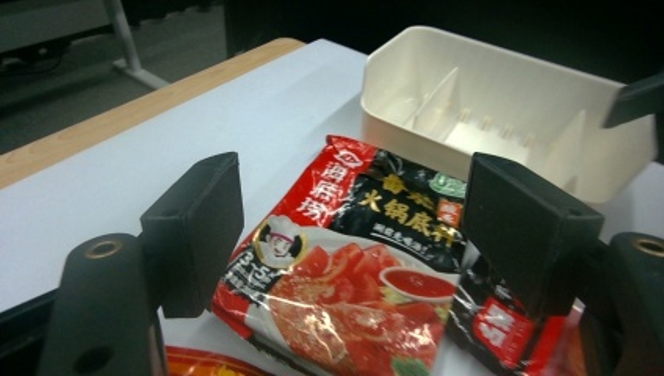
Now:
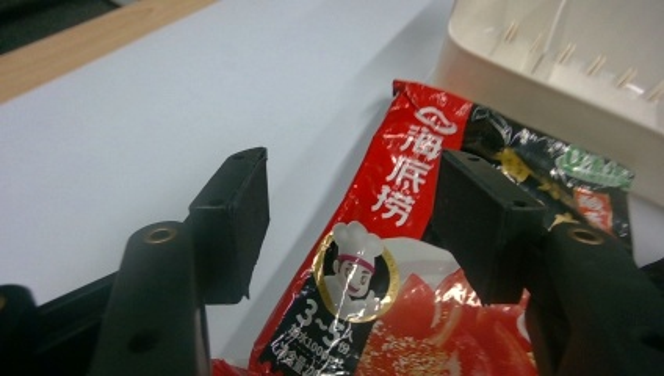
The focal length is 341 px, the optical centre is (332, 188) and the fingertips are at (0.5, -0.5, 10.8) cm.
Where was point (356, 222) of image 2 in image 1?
[285, 216]
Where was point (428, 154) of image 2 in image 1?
[337, 178]
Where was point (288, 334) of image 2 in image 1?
[234, 268]
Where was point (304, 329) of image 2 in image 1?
[244, 267]
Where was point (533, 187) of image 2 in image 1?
[403, 196]
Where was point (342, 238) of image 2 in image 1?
[274, 224]
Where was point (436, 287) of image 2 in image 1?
[331, 253]
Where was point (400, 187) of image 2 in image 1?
[317, 198]
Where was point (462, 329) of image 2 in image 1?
[342, 275]
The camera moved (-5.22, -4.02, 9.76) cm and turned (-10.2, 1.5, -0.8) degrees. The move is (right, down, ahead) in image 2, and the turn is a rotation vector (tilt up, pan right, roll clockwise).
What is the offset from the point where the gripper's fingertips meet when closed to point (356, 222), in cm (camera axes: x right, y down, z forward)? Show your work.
Match in image 1: (285, 216)
Lens distortion: small
With the camera's turn undone = (285, 216) rotated by (10.2, -1.5, 0.8) degrees = (276, 154)
Parallax in x = 276 - 356 = -80 px
Pixels from centre = 276 - 332 = -56 px
Depth = (focal length * move right - pixels from centre * move ahead) / parallax = (341 * (-5.22) - (-56) * 9.76) / (-80) = (-1780.02 - (-546.56)) / (-80) = -1233.46 / (-80) = 15.4 cm
Right of the camera = (x - centre x) * depth / focal length = (356 - 332) * 15.4 / 341 = 1.1 cm
Down from the camera = (y - centre y) * depth / focal length = (222 - 188) * 15.4 / 341 = 1.5 cm
From the fingertips = (right, down, depth) - fingertips = (1.1, 1.5, 15.4) - (0.5, -0.5, 10.8) = (0.6, 2.0, 4.6) cm
Would the fingertips close on that exact spot? no
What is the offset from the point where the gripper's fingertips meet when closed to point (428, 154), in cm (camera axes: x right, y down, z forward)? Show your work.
Match in image 1: (337, 178)
Lens distortion: small
With the camera's turn undone = (337, 178) rotated by (10.2, -1.5, 0.8) degrees = (329, 116)
Parallax in x = 329 - 428 = -99 px
Pixels from centre = 329 - 332 = -3 px
Depth = (focal length * move right - pixels from centre * move ahead) / parallax = (341 * (-5.22) - (-3) * 9.76) / (-99) = (-1780.02 - (-29.28)) / (-99) = -1750.74 / (-99) = 17.7 cm
Right of the camera = (x - centre x) * depth / focal length = (428 - 332) * 17.7 / 341 = 5.0 cm
Down from the camera = (y - centre y) * depth / focal length = (154 - 188) * 17.7 / 341 = -1.8 cm
From the fingertips = (right, down, depth) - fingertips = (5.0, -1.8, 17.7) - (0.5, -0.5, 10.8) = (4.5, -1.3, 6.9) cm
Would the fingertips close on that exact spot? no
